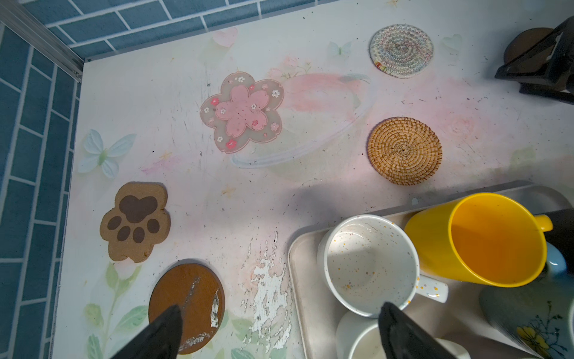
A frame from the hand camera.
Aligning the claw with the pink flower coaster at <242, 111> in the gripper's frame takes 6.9 centimeters to the left and 4.2 centimeters up.
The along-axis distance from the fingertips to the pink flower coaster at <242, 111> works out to 31.7 centimeters.
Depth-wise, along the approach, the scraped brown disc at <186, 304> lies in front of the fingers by 12.4 centimeters.
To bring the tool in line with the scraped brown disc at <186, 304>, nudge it left.
